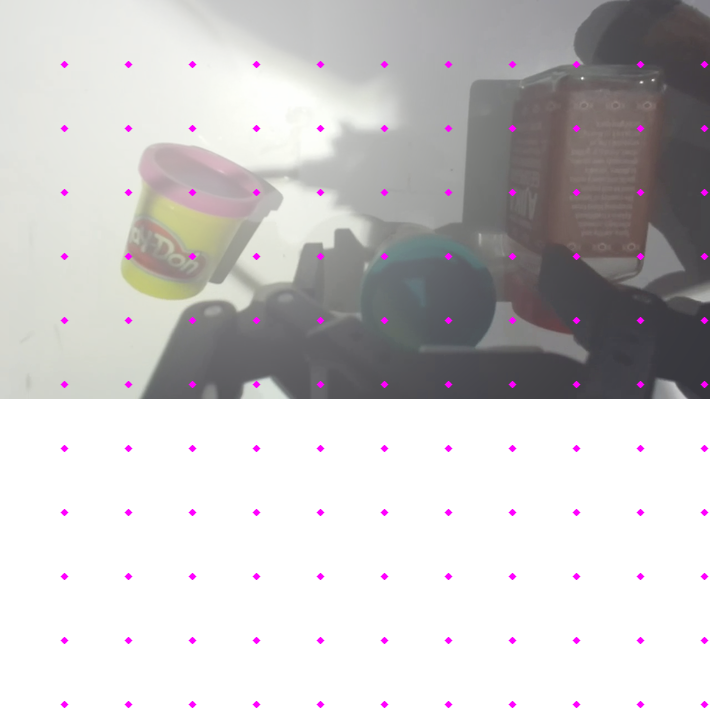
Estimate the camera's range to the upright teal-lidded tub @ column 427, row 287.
Around 6.1 inches.
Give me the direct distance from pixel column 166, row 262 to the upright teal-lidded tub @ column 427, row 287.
Around 4.2 inches.
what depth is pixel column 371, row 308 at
Around 6.2 inches.
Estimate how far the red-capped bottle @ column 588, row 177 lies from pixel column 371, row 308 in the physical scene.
Around 3.8 inches.
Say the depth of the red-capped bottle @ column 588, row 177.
Around 6.1 inches.
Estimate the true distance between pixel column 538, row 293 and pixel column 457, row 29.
Around 4.8 inches.
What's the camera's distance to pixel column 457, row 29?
Around 7.3 inches.
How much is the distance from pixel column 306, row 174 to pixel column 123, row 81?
Around 3.8 inches.
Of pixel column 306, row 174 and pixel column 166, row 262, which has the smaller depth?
Pixel column 166, row 262.
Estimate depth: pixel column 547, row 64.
Around 7.4 inches.
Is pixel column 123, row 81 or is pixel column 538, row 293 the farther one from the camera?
Pixel column 123, row 81.
